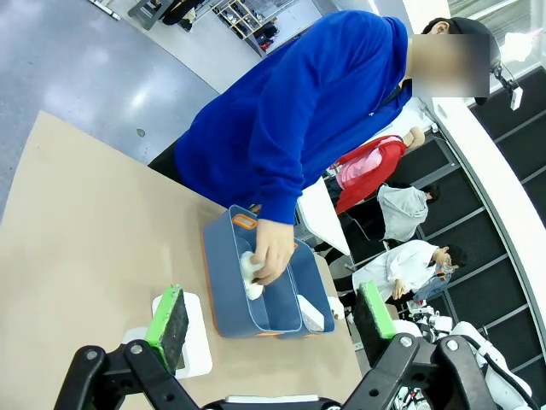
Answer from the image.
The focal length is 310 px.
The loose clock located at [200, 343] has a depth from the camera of 17.1 in.
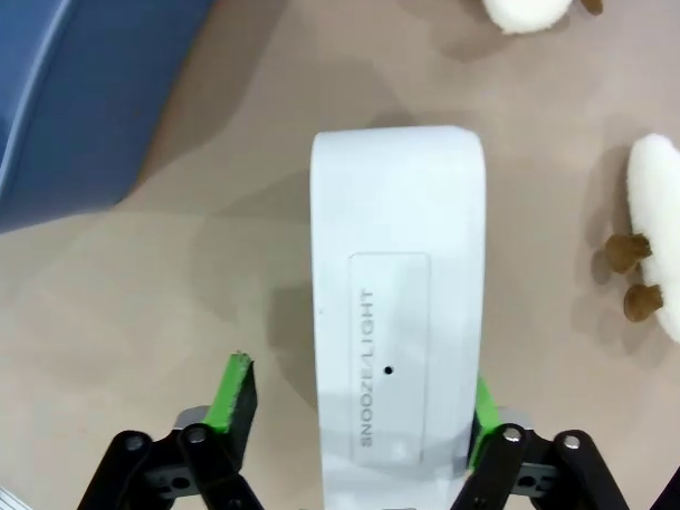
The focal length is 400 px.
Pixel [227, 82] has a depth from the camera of 6.6 in.
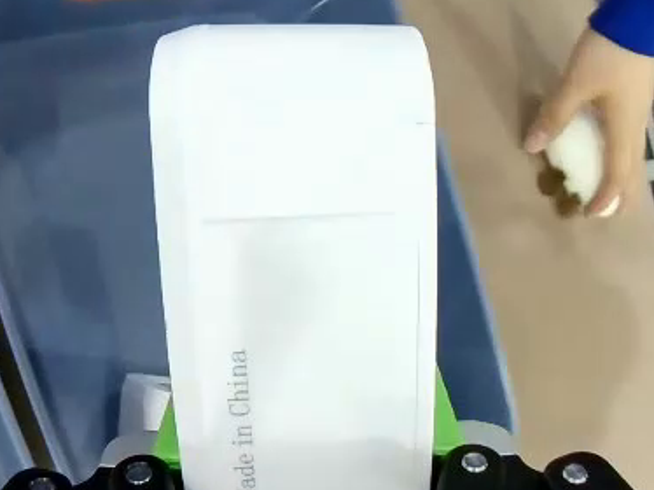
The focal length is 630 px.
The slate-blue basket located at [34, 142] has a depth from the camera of 10.3 in.
